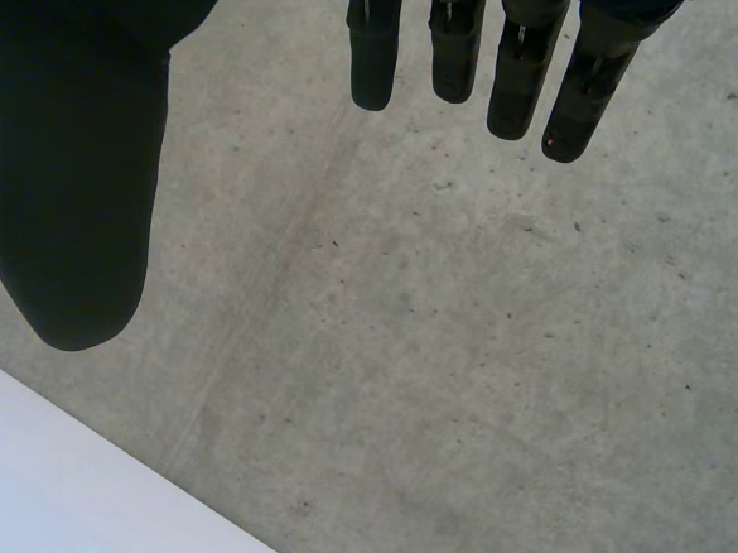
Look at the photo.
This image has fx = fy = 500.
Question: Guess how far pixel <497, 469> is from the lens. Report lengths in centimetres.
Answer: 67.0 centimetres

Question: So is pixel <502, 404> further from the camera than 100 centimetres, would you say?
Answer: No

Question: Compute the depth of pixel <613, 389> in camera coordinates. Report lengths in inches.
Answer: 25.9 inches

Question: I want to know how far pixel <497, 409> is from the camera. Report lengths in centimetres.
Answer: 67.6 centimetres

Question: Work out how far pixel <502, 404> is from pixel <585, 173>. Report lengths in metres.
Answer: 0.336 metres

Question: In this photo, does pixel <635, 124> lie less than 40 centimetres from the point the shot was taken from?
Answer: No

